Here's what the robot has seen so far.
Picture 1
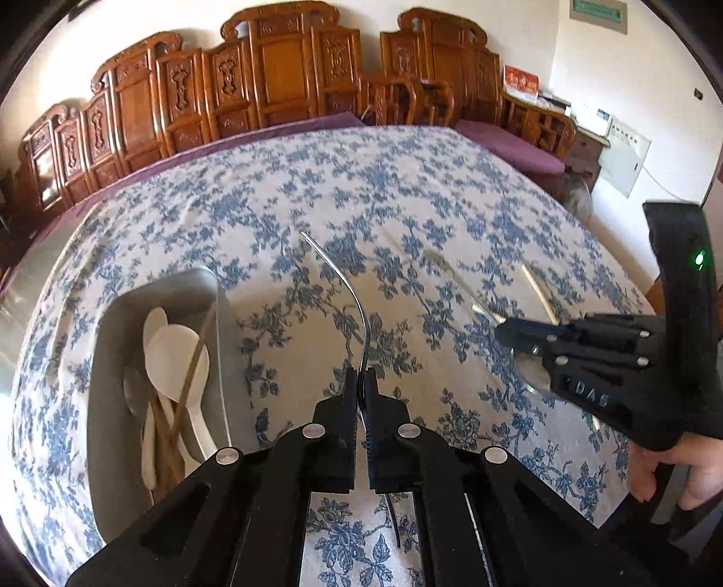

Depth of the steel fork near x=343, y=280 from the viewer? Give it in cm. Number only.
25.6
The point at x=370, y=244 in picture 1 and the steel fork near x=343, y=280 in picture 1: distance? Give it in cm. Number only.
6.1
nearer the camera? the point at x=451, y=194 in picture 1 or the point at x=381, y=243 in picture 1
point at x=381, y=243 in picture 1
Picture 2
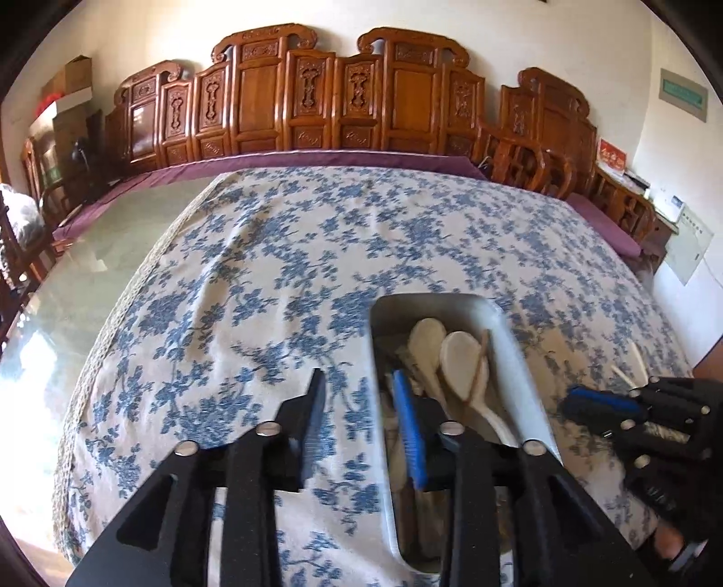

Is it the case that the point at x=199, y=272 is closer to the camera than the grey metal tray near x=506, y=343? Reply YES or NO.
NO
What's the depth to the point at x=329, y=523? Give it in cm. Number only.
14.9
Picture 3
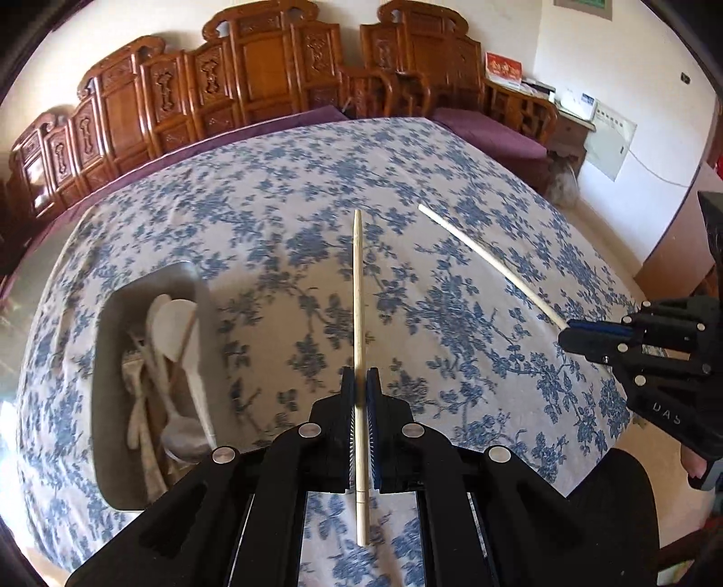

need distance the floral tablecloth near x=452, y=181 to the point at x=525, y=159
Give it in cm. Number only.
78.0
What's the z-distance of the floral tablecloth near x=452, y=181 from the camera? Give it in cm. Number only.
40.4
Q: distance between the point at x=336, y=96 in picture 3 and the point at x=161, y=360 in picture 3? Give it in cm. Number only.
129.7
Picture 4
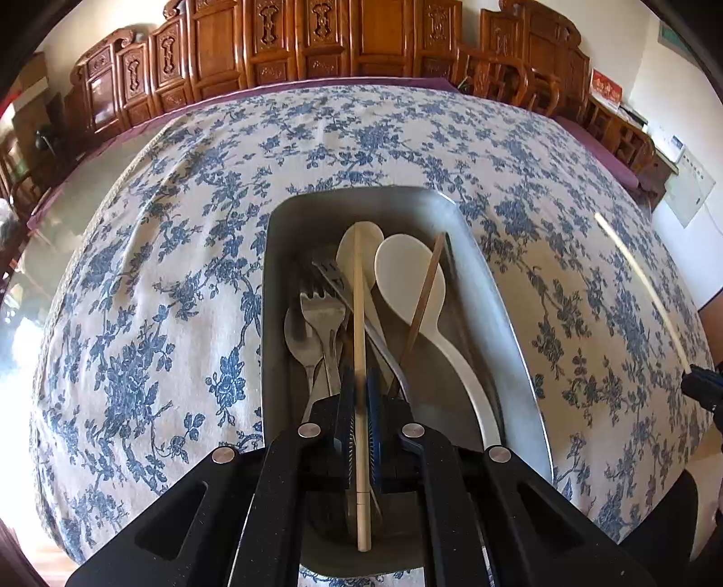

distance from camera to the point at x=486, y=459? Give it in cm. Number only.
6.4
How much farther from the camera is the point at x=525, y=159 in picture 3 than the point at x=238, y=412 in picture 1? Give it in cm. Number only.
70.5
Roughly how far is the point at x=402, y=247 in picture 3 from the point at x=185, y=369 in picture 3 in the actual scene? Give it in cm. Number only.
25.1
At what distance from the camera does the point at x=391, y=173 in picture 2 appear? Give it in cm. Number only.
58.4
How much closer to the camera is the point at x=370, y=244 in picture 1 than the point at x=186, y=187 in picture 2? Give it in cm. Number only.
23.9
